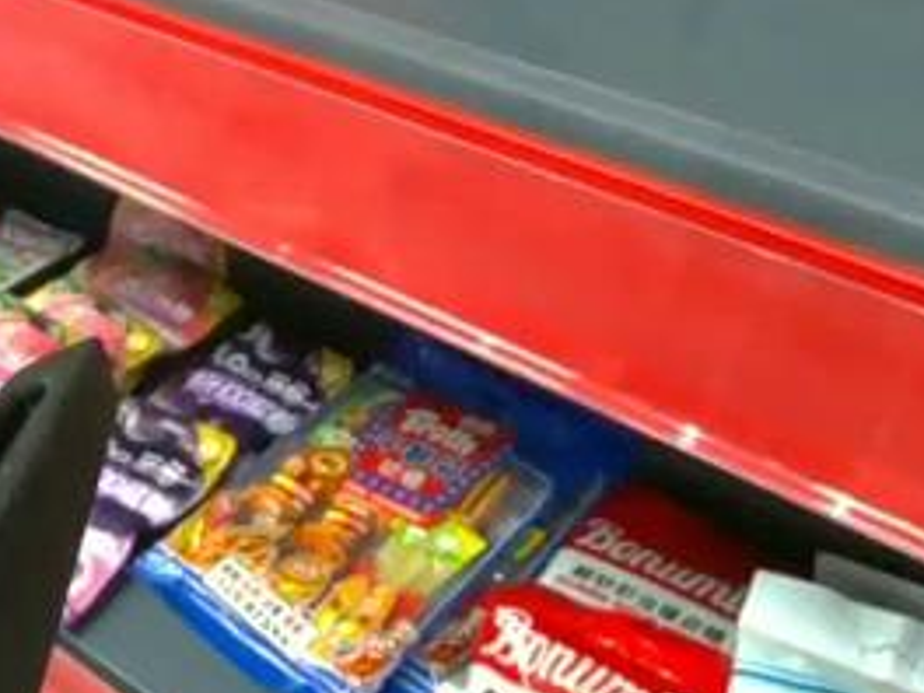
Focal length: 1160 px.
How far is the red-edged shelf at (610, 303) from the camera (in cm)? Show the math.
Real size ≈ 3.9 cm
Opposite edges: (577, 397), (653, 183)
Apparent size = sqrt((653 - 577)^2 + (397 - 183)^2) = 227 px
Distance = focal length * real size / apparent size = 1160 * 3.9 / 227 = 19.9 cm
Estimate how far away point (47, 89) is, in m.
0.262
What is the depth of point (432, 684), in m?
0.594
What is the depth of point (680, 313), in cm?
19.0
